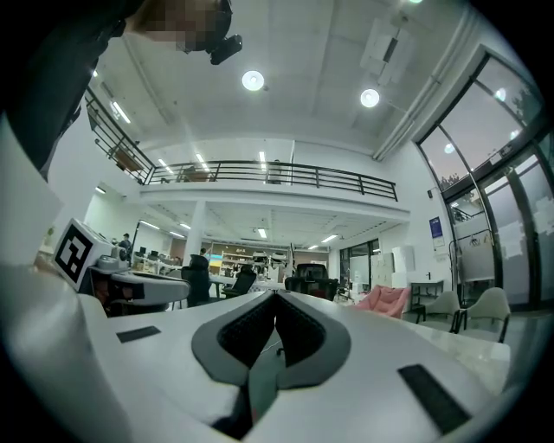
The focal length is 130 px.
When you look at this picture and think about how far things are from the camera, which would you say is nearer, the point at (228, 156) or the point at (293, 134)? The point at (293, 134) is nearer the lens.
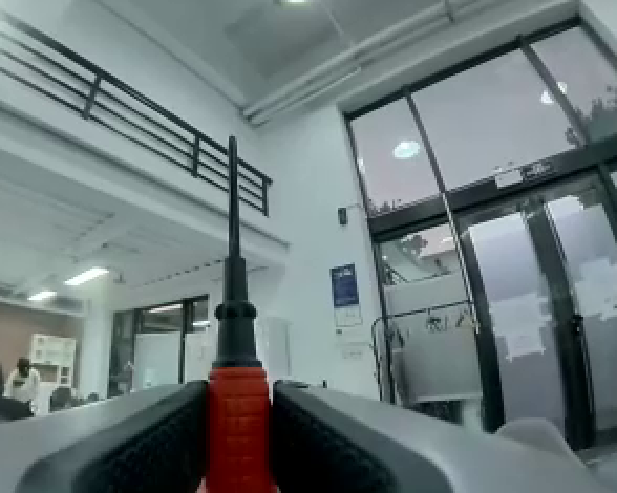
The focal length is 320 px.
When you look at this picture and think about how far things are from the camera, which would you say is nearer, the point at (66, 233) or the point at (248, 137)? The point at (66, 233) is nearer the lens.
